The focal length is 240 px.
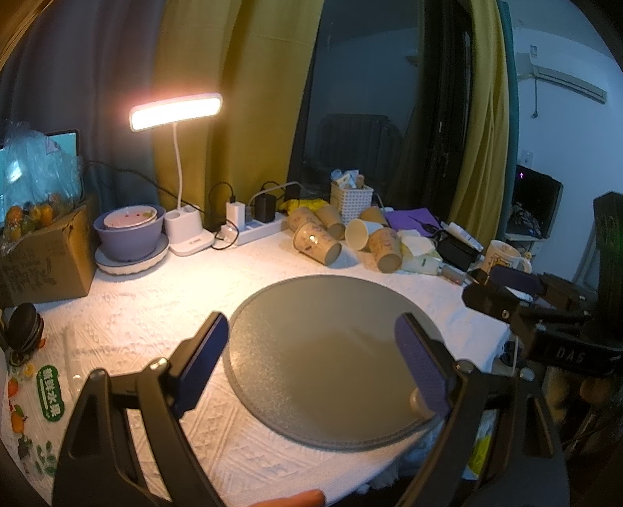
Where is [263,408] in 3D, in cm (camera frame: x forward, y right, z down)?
(20.6, -4.8, 15.9)

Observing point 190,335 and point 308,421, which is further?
point 190,335

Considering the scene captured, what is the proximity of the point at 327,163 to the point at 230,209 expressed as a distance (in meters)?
0.39

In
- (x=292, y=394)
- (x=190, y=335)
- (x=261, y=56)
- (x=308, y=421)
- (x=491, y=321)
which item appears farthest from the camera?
(x=261, y=56)

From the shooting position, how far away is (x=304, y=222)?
0.56 m

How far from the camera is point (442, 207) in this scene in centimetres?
111.7

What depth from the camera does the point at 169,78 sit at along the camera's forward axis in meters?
0.31

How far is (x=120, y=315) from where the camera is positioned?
0.876ft

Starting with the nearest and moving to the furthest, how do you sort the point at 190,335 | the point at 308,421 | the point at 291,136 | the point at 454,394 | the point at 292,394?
the point at 454,394 → the point at 308,421 → the point at 292,394 → the point at 190,335 → the point at 291,136

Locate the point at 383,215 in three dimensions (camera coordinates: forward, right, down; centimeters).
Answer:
(65.5, 20.5, -10.6)

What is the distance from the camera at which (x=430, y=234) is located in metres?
0.63

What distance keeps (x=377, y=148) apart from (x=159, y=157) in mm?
821

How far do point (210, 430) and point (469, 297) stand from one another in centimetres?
25.3

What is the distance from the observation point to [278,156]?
57.2 cm

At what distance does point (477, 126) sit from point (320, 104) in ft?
2.65

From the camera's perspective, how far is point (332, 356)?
281 millimetres

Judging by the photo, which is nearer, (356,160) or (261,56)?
(261,56)

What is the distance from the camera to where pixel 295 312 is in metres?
0.35

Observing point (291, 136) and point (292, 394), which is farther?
point (291, 136)

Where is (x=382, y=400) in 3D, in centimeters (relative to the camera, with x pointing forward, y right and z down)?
(22.4, 8.0, 16.4)

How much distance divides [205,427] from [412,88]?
1.37 meters

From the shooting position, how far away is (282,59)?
1.365ft

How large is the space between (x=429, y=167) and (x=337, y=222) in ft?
2.70
